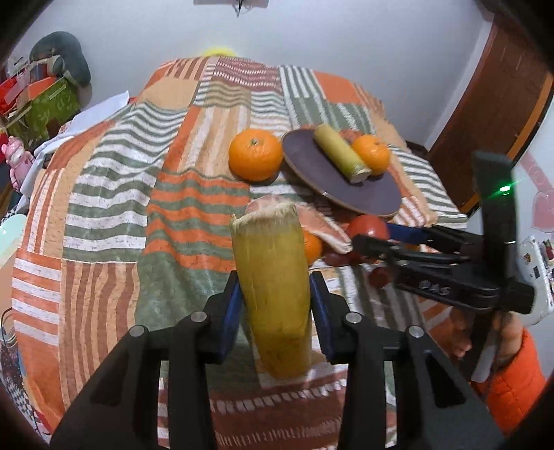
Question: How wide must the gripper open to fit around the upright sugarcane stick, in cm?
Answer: 3.2 centimetres

